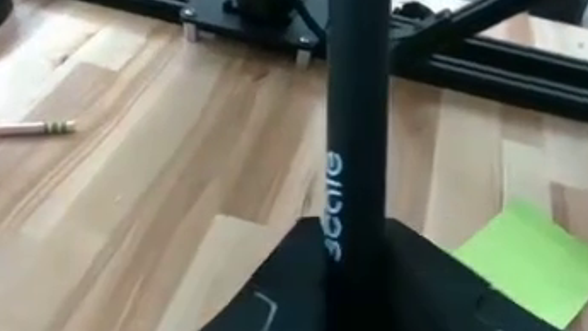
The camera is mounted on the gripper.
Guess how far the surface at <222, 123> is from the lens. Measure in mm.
424
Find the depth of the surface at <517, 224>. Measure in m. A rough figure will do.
0.37
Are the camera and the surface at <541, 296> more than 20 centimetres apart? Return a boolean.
True
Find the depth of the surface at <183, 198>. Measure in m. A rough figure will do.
0.37
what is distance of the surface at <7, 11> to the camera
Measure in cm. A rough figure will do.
50
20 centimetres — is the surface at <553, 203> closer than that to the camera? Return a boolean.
False
